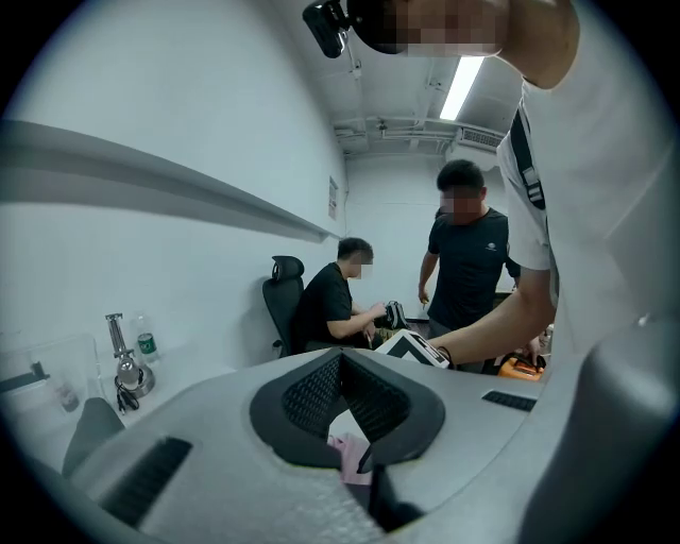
point (377, 251) z-depth: 2.58 meters
estimated depth of point (378, 265): 2.60 meters
point (330, 134) camera depth: 1.72 meters
point (230, 266) depth (from camera): 0.79 meters
point (333, 225) z distance from camera: 2.06 meters
distance camera to point (423, 204): 2.32 meters
